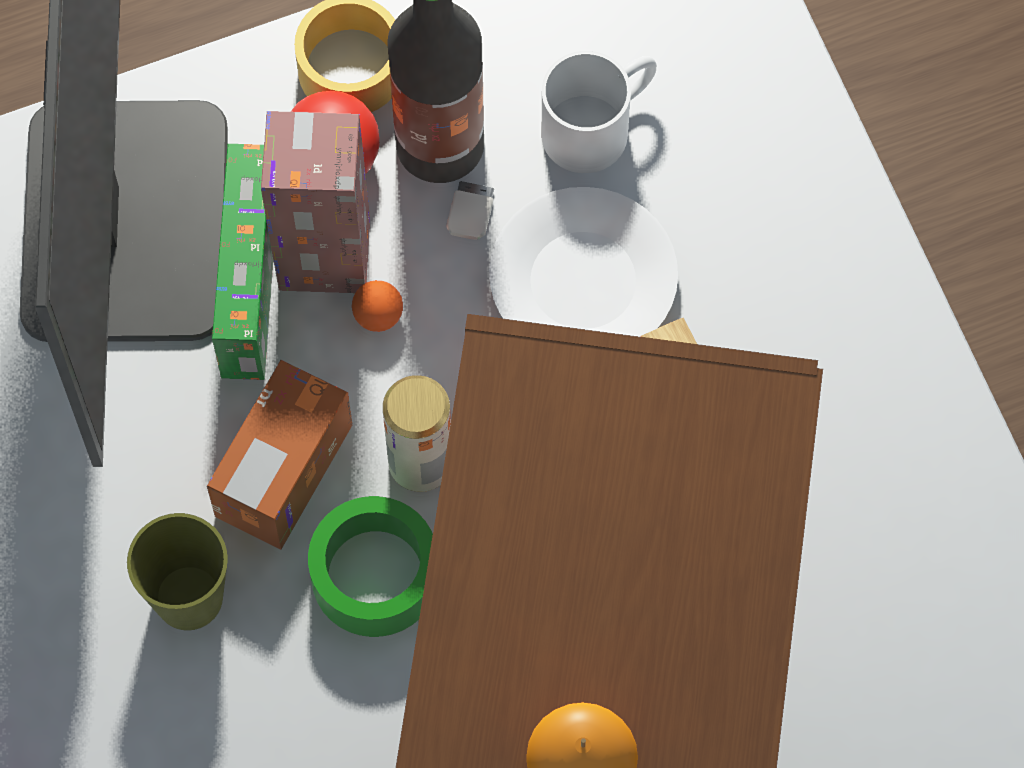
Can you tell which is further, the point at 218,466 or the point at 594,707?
the point at 218,466

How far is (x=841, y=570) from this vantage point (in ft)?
8.578

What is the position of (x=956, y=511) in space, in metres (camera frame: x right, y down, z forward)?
(0.363, 0.104, 2.633)

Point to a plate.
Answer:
(584, 263)

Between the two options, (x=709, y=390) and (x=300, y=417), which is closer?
(x=709, y=390)

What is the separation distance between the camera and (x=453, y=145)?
2.676 m

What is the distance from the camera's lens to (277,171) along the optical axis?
2.519m

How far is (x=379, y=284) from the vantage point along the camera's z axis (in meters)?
2.664

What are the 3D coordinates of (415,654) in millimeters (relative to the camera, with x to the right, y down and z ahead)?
(-54, 152, 1814)

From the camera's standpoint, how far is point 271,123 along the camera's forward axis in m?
2.534

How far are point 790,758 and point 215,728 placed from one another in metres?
0.458

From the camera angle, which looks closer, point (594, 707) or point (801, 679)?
point (594, 707)

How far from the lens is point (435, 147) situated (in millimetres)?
2675

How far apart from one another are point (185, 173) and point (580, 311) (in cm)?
35.6

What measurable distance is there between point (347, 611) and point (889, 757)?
445mm

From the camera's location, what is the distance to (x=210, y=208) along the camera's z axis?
2.721 m

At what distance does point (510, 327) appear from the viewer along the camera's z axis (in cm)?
188.5

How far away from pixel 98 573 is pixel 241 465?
15.7 centimetres

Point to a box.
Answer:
(243, 269)
